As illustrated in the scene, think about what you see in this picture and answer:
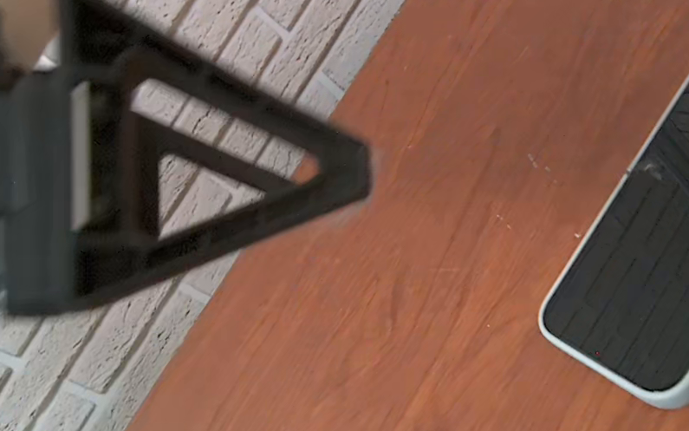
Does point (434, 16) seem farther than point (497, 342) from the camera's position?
Yes

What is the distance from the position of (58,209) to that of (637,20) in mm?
311

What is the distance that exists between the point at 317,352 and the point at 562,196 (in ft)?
0.622

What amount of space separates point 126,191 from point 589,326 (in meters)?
0.180

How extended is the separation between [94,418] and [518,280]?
0.543m

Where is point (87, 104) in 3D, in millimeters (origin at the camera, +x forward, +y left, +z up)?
(141, 58, 23)

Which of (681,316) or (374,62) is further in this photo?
(374,62)

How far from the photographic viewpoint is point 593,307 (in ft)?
0.762

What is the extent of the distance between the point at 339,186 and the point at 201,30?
0.495 metres

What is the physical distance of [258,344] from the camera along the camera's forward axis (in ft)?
1.530

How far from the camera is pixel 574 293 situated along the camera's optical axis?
0.802ft

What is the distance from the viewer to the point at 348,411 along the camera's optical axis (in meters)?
0.333

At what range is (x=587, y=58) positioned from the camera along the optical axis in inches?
13.46

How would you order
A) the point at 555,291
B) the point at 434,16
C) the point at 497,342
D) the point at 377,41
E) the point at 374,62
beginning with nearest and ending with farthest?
1. the point at 555,291
2. the point at 497,342
3. the point at 434,16
4. the point at 374,62
5. the point at 377,41

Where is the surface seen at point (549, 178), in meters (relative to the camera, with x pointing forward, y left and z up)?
(0.310, -0.111, 0.018)

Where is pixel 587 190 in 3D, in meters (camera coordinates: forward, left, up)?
(0.283, -0.120, 0.011)

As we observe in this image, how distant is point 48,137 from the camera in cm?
13.7

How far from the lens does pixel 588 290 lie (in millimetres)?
240

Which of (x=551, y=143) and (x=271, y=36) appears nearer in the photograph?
(x=551, y=143)

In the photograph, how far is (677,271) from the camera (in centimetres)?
21.1

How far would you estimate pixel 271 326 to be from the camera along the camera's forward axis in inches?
18.39

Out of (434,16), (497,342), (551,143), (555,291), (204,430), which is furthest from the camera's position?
(434,16)

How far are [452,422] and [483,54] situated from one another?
10.75 inches
